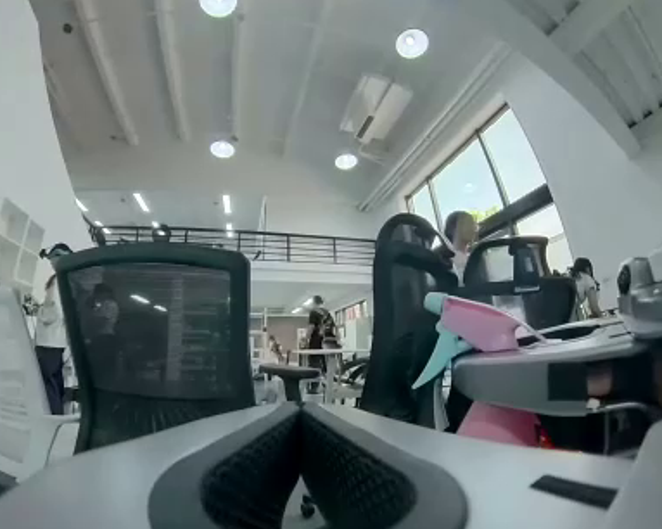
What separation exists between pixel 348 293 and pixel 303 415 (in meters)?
6.008

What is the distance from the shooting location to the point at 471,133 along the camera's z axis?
13.493ft

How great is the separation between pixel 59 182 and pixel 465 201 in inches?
245.27

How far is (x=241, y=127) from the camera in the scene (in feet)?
16.183

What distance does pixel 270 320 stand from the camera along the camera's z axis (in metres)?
5.651

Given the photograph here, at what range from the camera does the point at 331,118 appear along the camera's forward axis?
4821 millimetres

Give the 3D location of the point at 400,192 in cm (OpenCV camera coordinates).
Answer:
(155.7, -159.8, 576.3)

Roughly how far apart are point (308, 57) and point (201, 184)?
11.070ft

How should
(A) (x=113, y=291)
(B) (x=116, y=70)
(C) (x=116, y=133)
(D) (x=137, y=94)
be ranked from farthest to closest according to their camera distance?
(C) (x=116, y=133), (D) (x=137, y=94), (B) (x=116, y=70), (A) (x=113, y=291)

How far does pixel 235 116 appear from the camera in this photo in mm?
4592

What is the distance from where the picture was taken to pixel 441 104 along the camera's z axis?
3922mm

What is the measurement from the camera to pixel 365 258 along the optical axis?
6221mm

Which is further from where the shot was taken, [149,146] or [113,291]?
[149,146]

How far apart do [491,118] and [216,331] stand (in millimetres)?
5026

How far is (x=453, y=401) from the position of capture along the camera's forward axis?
2.873ft

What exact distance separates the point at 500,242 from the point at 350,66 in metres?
4.401

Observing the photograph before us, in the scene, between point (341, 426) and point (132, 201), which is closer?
point (341, 426)

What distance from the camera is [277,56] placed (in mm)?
3655

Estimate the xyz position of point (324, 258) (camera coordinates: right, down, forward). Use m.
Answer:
(-0.151, -0.137, 5.907)

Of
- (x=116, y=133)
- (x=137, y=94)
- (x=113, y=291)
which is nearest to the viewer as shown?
(x=113, y=291)

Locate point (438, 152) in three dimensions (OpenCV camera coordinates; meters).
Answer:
(1.980, -2.023, 4.519)

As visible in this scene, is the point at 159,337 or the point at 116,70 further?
the point at 116,70

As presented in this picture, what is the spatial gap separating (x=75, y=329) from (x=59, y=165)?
3.360 m
